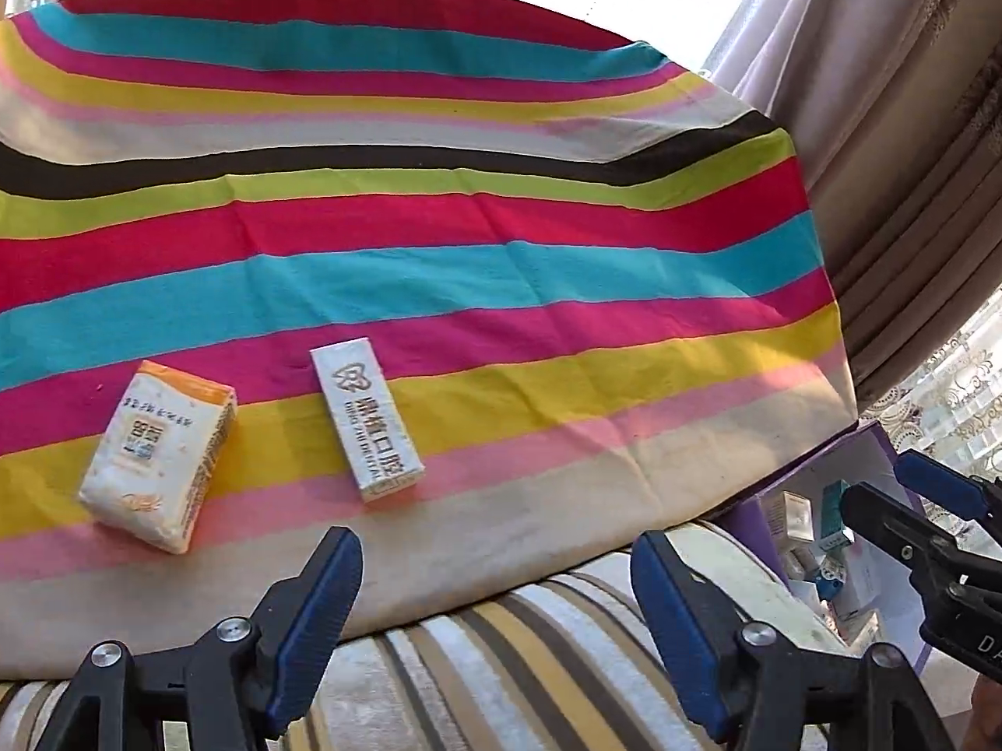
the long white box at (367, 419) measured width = 0.03 meters
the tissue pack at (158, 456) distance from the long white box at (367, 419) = 0.09 meters
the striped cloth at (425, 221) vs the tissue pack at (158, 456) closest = the tissue pack
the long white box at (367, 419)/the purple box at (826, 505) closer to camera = the long white box
